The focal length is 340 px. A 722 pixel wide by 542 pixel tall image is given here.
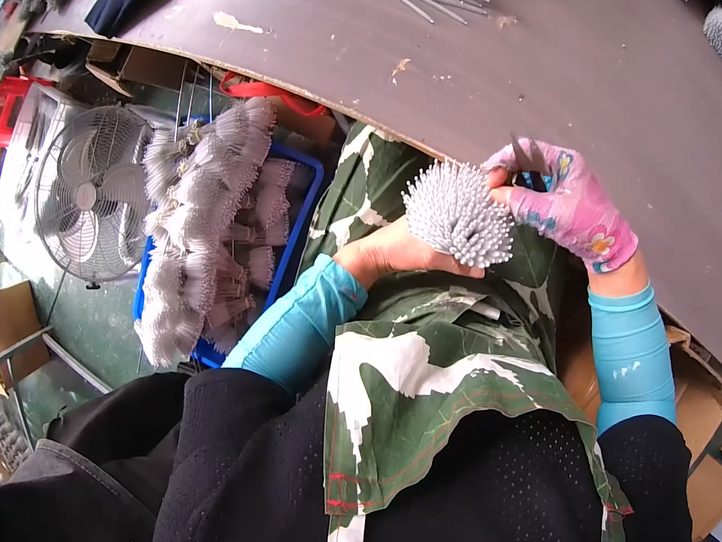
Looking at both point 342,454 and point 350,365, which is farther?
point 350,365

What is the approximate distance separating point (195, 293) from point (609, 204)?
2.370 ft

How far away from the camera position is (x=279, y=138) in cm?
91.1

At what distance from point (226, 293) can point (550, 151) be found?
744mm

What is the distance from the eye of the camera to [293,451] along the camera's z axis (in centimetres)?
18.8

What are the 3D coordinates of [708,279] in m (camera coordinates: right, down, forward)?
(0.573, 0.007, 0.335)

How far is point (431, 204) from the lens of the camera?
261 millimetres

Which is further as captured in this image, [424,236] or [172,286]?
[172,286]

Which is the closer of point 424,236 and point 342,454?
point 342,454

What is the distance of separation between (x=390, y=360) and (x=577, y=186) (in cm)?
18.6

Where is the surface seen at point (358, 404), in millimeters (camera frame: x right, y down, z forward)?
(-3, 79, 192)

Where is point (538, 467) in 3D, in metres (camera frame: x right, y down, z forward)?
(0.110, 0.128, 0.168)

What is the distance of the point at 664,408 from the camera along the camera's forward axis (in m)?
0.20

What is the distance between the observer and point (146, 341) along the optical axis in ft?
2.06

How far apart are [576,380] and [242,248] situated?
2.520 ft

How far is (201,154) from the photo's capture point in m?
0.56

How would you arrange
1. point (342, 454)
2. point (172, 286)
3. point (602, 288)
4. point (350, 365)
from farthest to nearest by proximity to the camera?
1. point (172, 286)
2. point (602, 288)
3. point (350, 365)
4. point (342, 454)

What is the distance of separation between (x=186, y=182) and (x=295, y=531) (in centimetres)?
61.5

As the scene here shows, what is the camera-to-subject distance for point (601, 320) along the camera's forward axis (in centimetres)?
24.8

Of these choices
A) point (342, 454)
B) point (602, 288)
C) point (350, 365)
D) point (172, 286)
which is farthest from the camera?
point (172, 286)

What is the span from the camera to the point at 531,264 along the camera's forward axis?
388 millimetres

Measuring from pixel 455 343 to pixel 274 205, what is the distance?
0.58 m

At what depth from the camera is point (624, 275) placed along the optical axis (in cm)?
21.2
